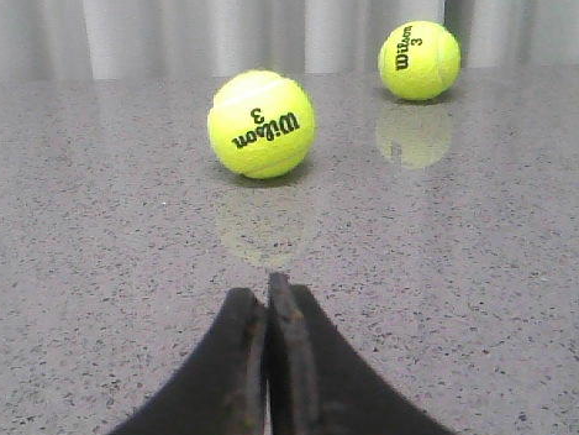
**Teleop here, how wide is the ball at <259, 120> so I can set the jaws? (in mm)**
66 mm

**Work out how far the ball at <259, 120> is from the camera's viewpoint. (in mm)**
359 mm

